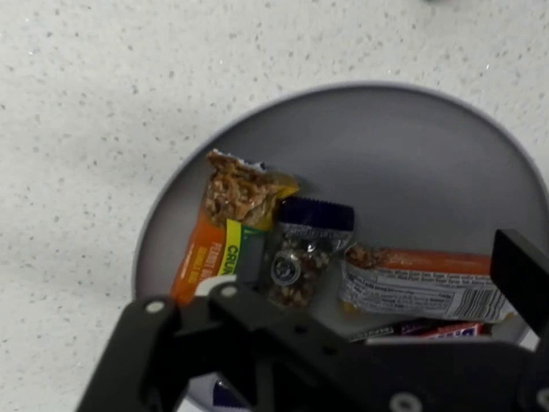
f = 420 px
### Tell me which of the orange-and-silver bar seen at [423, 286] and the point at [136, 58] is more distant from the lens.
Probably the orange-and-silver bar seen at [423, 286].

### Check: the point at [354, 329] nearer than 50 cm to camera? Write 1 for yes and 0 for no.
1

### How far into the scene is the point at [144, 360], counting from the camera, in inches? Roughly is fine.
It's about 4 in away.

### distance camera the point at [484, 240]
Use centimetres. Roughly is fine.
It's 26 cm away.

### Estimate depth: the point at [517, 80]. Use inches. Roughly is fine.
It's 9 in away.

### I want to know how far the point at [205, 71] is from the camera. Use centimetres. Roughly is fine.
Maybe 22 cm.

